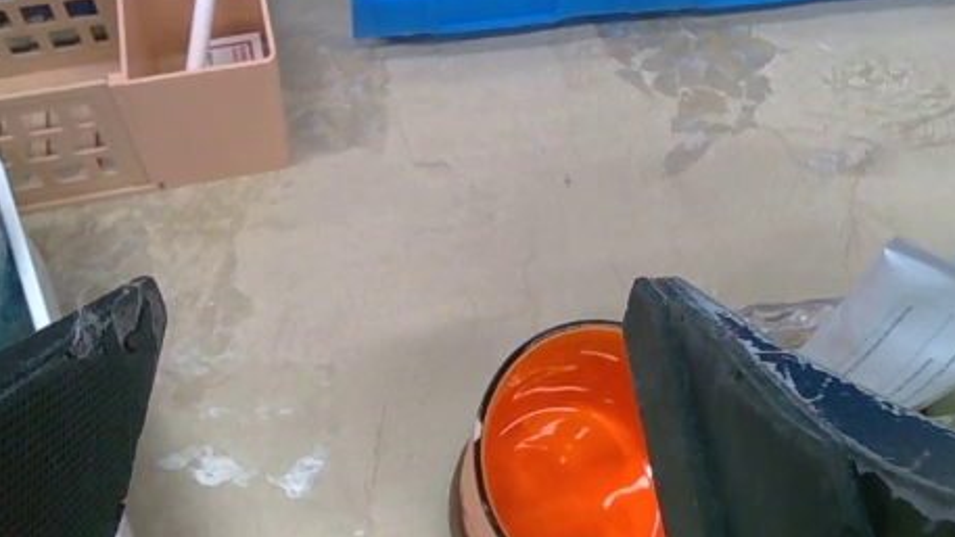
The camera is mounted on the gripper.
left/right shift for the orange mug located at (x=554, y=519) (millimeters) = 44 right
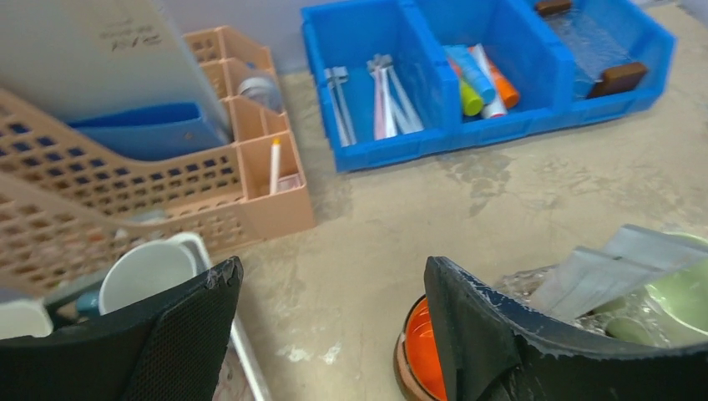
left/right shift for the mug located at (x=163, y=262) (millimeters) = 174 left
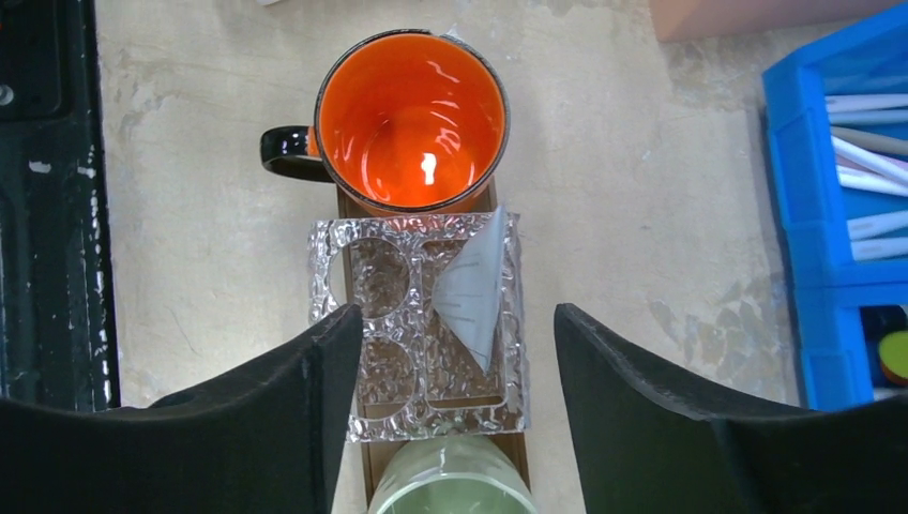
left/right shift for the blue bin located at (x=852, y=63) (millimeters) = 250 right
